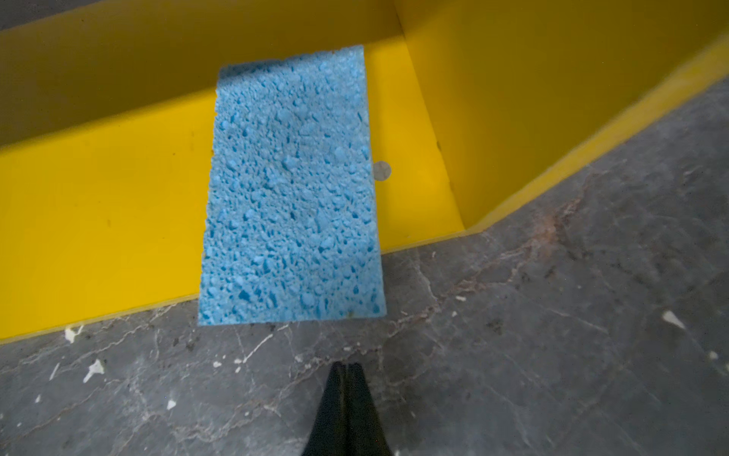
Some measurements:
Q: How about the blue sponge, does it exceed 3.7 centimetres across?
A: yes
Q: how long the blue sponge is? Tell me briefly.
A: Maybe 12 centimetres.
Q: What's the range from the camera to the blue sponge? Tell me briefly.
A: 10 centimetres from the camera.
